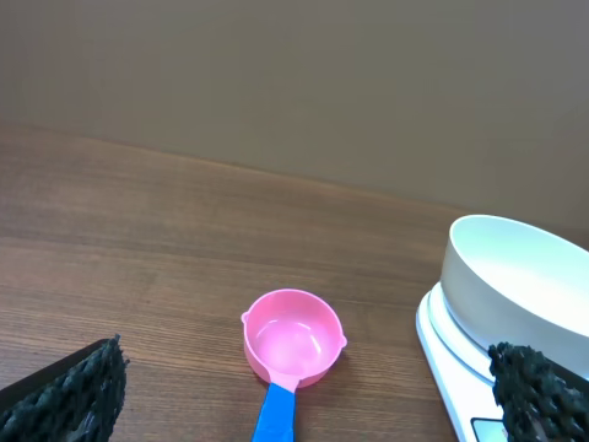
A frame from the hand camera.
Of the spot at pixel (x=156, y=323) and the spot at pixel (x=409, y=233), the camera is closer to the spot at pixel (x=156, y=323).
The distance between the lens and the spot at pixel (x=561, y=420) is 7.1 cm.
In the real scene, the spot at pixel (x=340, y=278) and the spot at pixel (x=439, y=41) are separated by 35.8 cm, point to point.
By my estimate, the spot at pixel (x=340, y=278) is 42.1 cm from the camera.
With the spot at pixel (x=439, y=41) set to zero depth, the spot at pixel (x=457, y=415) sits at -25.6 cm.
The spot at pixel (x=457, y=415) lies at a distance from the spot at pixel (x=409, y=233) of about 29.5 cm.
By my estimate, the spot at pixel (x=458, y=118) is 58.4 cm from the camera.
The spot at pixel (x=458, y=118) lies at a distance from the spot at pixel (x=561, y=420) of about 58.2 cm.
